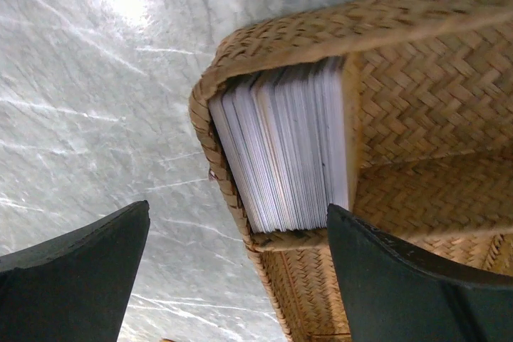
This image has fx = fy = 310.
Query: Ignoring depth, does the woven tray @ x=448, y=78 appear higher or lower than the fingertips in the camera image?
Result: higher
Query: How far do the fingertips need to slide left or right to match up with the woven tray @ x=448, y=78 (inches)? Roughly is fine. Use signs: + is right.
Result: 4
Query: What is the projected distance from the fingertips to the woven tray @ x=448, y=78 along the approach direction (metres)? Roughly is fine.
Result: 0.06
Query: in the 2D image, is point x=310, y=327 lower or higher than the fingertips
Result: lower
